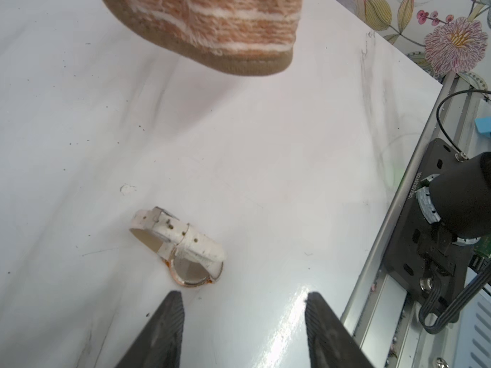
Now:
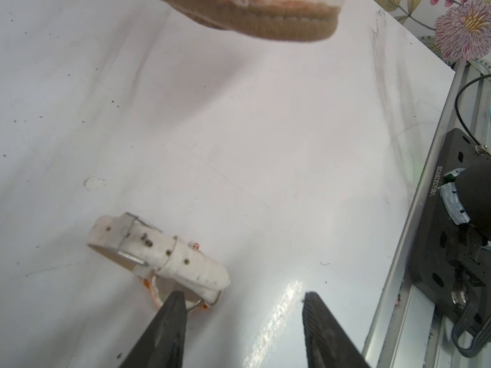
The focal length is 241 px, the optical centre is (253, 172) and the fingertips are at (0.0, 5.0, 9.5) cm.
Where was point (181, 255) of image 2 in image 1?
[192, 236]
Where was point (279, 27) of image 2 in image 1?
[244, 67]
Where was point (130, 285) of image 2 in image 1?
[156, 263]
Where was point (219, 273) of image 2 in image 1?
[218, 250]
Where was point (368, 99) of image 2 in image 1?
[354, 114]
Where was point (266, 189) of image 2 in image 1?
[260, 192]
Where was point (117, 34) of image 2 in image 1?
[142, 71]
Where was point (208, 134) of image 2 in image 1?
[213, 148]
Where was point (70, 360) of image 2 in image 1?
[113, 318]
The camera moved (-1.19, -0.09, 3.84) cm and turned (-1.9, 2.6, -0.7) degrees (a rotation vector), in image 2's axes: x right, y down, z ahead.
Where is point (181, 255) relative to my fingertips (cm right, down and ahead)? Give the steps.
Match in image 1: (192, 236)
Lens distortion: small
Without the rotation = (192, 236) rotated by (1.9, -2.6, 0.7) degrees = (180, 227)
Shift in y = 227 − 255 = -28 px
Pixels from centre = 227 − 172 = 55 px
Depth = (focal length × move down − pixels from centre × move ahead) / shift = (241 × (-0.09) − 55 × 3.84) / (-28) = (-21.69 − 211.2) / (-28) = -232.89 / (-28) = 8.3 cm
Right of the camera ≈ -2.5 cm
Down from the camera ≈ 2.7 cm
Offset = (right, down, depth) − fingertips = (-2.5, 2.7, 8.3) − (0.0, 5.0, 9.5) = (-2.5, -2.3, -1.2) cm
Between the fingers? no
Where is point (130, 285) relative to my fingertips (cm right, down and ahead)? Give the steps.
Match in image 1: (156, 263)
Lens distortion: small
Without the rotation = (156, 263) rotated by (1.9, -2.6, 0.7) degrees = (143, 254)
Shift in y = 254 − 285 = -31 px
Pixels from centre = 254 − 172 = 82 px
Depth = (focal length × move down − pixels from centre × move ahead) / shift = (241 × (-0.09) − 82 × 3.84) / (-31) = (-21.69 − 314.88) / (-31) = -336.57 / (-31) = 10.9 cm
Right of the camera ≈ -5.6 cm
Down from the camera ≈ 4.8 cm
Offset = (right, down, depth) − fingertips = (-5.6, 4.8, 10.9) − (0.0, 5.0, 9.5) = (-5.6, -0.2, 1.4) cm
Between the fingers? no
